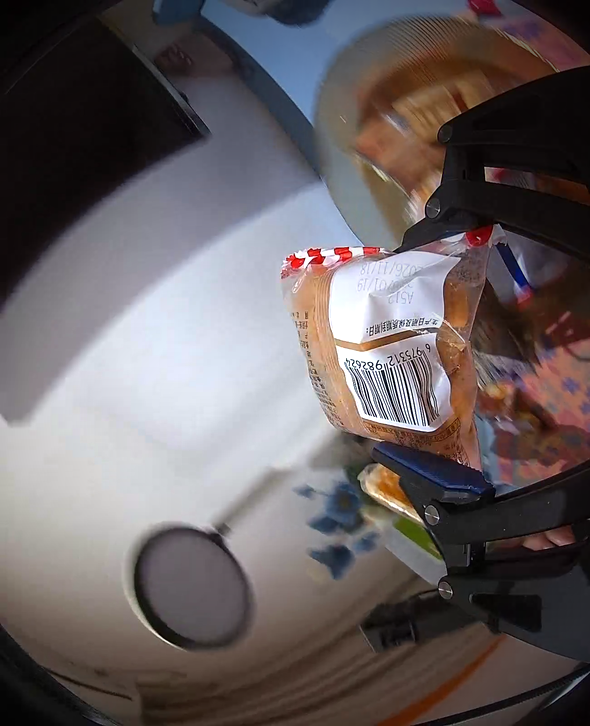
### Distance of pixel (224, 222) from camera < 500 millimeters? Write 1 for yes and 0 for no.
1

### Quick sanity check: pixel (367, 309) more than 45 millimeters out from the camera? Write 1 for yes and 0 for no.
1

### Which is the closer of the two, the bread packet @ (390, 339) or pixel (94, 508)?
bread packet @ (390, 339)

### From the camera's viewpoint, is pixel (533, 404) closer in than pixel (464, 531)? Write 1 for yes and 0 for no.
0

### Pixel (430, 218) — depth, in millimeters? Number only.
69

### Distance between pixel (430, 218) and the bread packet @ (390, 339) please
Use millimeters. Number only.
40

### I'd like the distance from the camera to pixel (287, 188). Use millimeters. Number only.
320

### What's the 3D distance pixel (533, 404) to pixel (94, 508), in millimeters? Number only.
655

